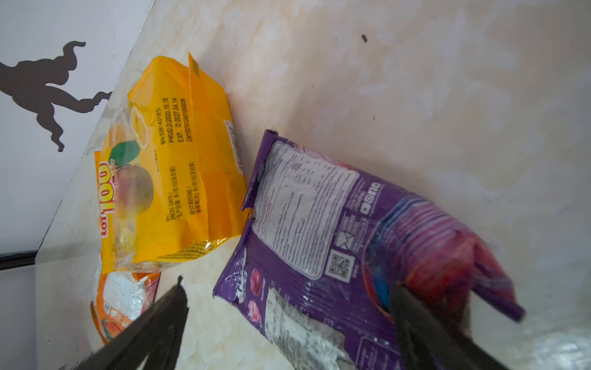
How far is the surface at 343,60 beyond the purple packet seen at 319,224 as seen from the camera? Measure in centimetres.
3.9
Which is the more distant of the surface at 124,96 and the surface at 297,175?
surface at 124,96
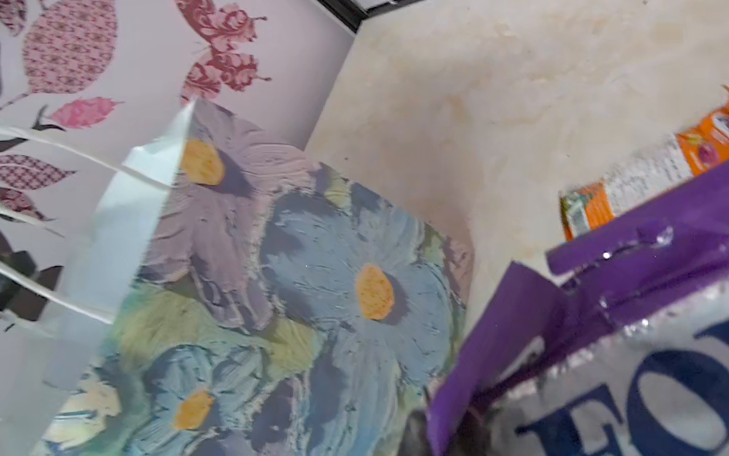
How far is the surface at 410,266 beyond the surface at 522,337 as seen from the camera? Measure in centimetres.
32.0
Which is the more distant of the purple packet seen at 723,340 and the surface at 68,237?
surface at 68,237
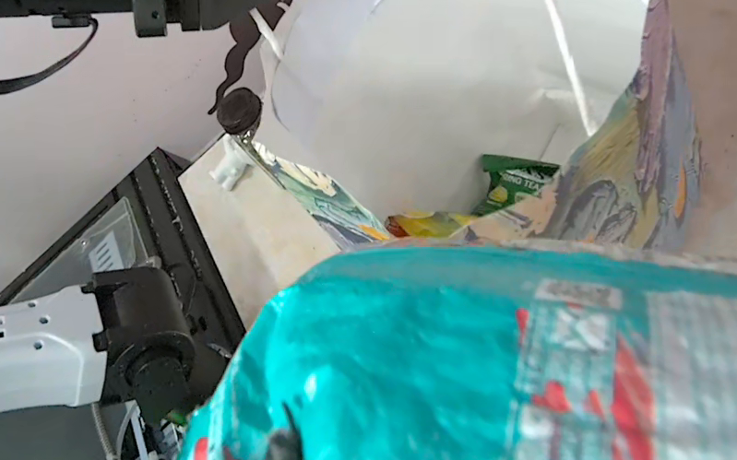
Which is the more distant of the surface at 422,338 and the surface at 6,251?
surface at 6,251
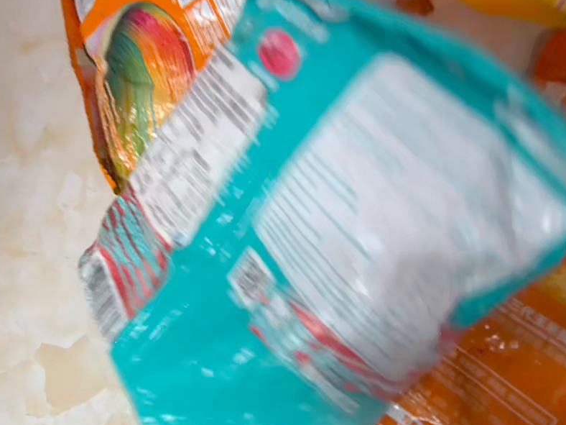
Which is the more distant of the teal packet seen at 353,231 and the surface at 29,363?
surface at 29,363
